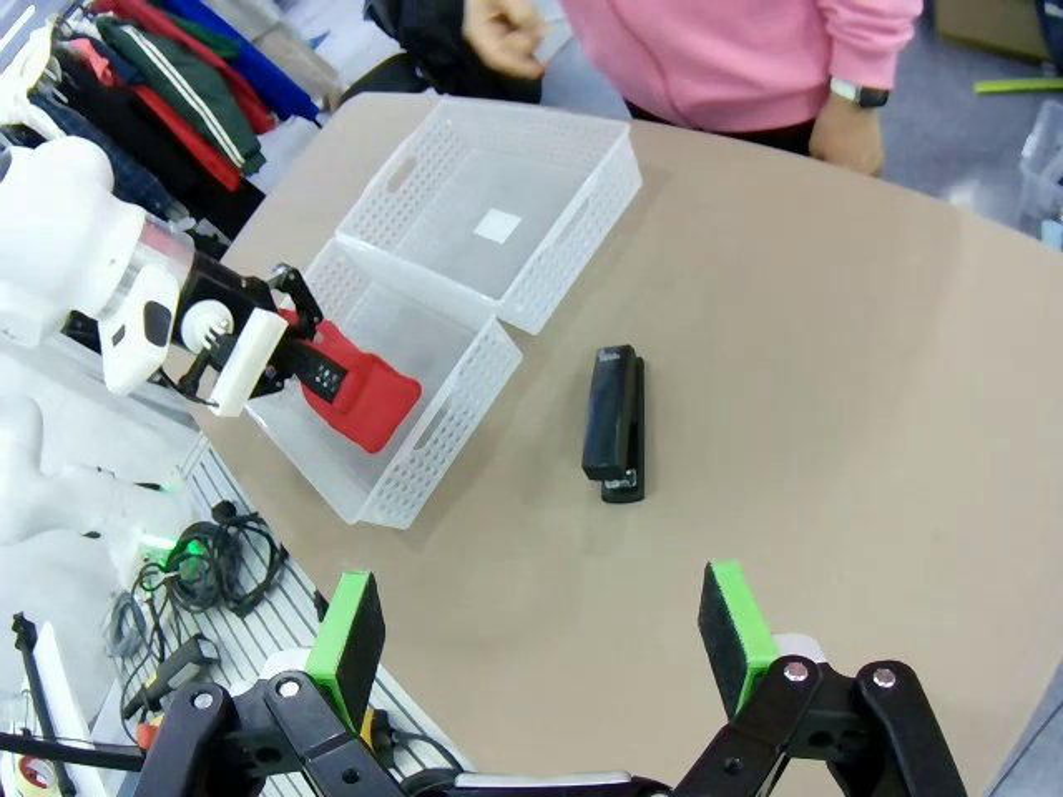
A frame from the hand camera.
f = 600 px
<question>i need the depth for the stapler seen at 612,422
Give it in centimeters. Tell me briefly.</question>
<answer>Relative to the camera, the stapler seen at 612,422 sits at a depth of 42 cm.</answer>
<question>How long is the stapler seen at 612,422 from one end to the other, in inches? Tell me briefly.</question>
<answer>Taking its longest dimension, the stapler seen at 612,422 measures about 5 in.</answer>
